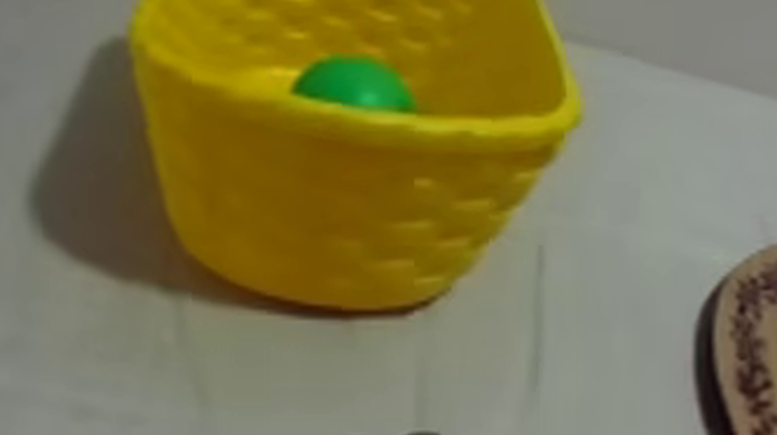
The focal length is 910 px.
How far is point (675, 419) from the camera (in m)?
0.414
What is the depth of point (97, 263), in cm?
40.2
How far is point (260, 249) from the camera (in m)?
0.379
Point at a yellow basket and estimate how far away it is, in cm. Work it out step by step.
Position in the image: (342, 216)
Opposite edges: (130, 38), (539, 174)
Apparent size = sqrt((539 - 130)^2 + (174 - 38)^2) = 431 px
Real size: about 17.3 cm
Depth = focal length * real size / apparent size = 910 * 17.3 / 431 = 36.5 cm
